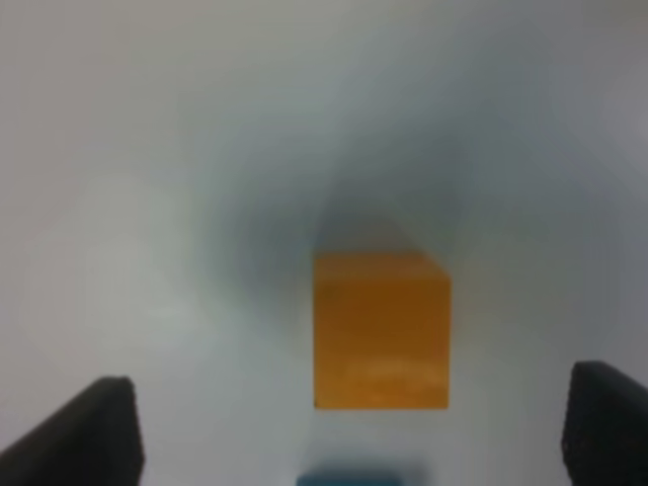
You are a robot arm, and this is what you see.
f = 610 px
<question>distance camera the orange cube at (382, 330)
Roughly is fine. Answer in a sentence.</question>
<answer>From the lens, the orange cube at (382, 330) is about 18 centimetres away.</answer>
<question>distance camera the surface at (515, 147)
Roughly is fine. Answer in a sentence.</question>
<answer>From the lens, the surface at (515, 147) is about 22 centimetres away.</answer>
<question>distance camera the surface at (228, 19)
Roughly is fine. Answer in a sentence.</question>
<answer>From the lens, the surface at (228, 19) is about 20 centimetres away.</answer>
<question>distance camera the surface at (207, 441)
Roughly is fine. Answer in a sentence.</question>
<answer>From the lens, the surface at (207, 441) is about 23 centimetres away.</answer>
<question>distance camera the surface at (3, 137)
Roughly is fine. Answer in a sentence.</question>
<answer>From the lens, the surface at (3, 137) is about 21 centimetres away.</answer>
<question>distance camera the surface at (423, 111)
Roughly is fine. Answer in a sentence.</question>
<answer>From the lens, the surface at (423, 111) is about 21 centimetres away.</answer>
